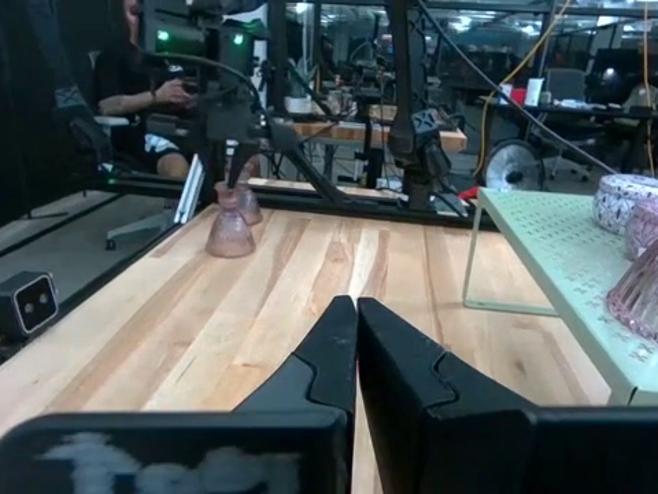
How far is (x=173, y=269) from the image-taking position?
539mm

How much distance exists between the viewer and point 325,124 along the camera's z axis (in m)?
1.72

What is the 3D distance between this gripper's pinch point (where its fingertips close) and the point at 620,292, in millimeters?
201

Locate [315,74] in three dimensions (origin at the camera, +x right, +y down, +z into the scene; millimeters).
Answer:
(-62, -802, 2072)

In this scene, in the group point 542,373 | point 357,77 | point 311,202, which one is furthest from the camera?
point 357,77

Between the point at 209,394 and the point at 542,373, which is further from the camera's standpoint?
the point at 542,373

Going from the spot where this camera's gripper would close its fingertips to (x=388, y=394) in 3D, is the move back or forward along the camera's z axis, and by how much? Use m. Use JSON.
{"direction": "back", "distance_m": 0.031}

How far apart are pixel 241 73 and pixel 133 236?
7.961ft

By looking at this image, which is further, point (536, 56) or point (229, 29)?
point (536, 56)

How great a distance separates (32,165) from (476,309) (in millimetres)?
3130

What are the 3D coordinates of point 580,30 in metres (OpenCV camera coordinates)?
(2.030, -1.744, 3.596)

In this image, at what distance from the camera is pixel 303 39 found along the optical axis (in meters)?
2.18

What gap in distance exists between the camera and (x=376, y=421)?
8.7 cm

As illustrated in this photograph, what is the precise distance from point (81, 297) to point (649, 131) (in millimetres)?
4610

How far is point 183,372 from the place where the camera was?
37.3 cm

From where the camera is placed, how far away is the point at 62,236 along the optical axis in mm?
2665

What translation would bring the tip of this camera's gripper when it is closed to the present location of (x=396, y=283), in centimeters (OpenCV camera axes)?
(7.3, 2.6, 43.6)

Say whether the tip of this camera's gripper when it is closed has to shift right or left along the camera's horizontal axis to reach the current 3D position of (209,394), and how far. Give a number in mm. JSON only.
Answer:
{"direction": "left", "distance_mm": 103}

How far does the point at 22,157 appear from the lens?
2693mm

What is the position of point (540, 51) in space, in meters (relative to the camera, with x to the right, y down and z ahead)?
(1.756, -1.622, 3.699)

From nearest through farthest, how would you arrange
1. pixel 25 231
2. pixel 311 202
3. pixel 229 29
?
pixel 229 29
pixel 311 202
pixel 25 231

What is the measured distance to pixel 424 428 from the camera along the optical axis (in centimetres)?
6.2

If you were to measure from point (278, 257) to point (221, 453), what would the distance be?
22.06 inches

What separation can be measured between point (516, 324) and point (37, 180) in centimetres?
321.7

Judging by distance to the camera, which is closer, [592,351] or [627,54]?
[592,351]

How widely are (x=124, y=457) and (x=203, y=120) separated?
530 mm

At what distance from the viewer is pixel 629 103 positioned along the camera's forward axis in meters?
3.64
